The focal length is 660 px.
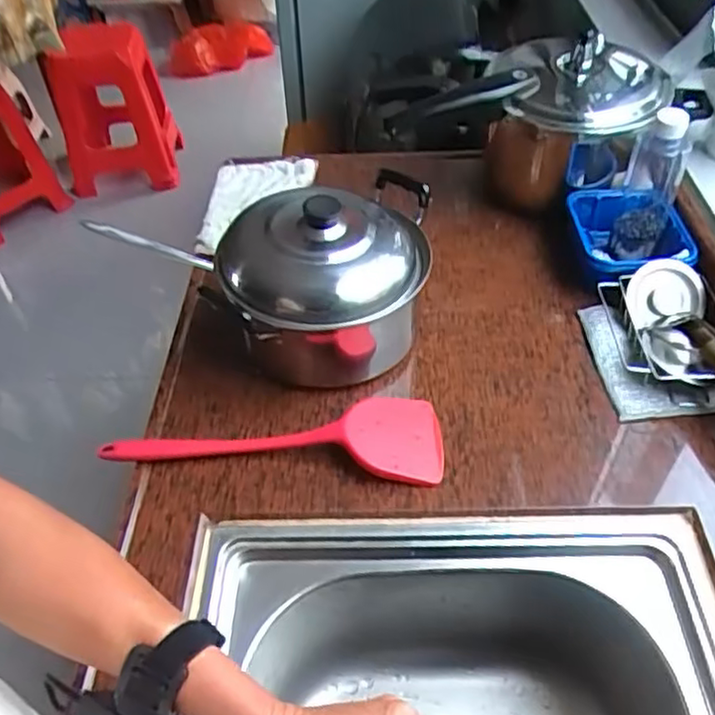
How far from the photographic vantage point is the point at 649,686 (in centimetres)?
63.0

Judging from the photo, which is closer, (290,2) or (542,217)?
(542,217)

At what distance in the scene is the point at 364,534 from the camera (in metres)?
0.585

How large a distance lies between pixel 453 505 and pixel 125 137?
2374 millimetres

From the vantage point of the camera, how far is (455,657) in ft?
2.222

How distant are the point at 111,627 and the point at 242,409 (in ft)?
1.037

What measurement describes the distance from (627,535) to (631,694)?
7.28 inches

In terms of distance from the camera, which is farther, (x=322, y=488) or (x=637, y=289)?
(x=637, y=289)

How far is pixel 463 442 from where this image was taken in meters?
0.638

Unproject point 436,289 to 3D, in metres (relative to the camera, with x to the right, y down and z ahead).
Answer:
(0.094, -0.081, 0.785)

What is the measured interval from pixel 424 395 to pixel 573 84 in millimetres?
455

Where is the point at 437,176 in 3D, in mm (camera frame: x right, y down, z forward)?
(127, -288, 1051)

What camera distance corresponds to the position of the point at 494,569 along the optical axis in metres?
0.581

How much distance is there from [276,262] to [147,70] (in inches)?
87.97

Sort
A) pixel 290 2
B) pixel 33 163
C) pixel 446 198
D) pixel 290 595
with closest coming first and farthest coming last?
pixel 290 595 → pixel 446 198 → pixel 290 2 → pixel 33 163

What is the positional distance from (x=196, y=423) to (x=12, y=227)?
214.6cm

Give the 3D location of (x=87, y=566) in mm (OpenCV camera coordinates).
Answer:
(-158, 122, 385)

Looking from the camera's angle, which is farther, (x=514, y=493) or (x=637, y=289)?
(x=637, y=289)

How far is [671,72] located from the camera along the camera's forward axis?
80.6 centimetres

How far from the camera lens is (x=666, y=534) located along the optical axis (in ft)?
1.881

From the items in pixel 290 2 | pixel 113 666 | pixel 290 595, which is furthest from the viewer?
pixel 290 2

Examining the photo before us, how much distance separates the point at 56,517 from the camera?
1.303 feet

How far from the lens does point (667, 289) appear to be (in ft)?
2.357
